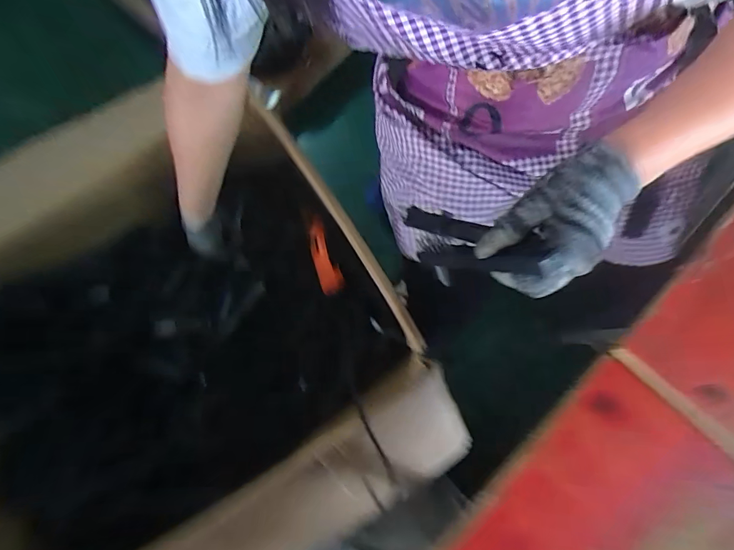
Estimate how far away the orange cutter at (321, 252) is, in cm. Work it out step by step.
Edge pixels: (311, 219), (337, 292)
Actual size parallel to the image plane ≈ 13.9 cm
Size in pixels = sqrt((337 - 311)^2 + (292 - 219)^2) = 77 px
Focal length ≈ 420 px
Distance = focal length * actual size / size in pixels = 420 * 13.9 / 77 = 75.8 cm
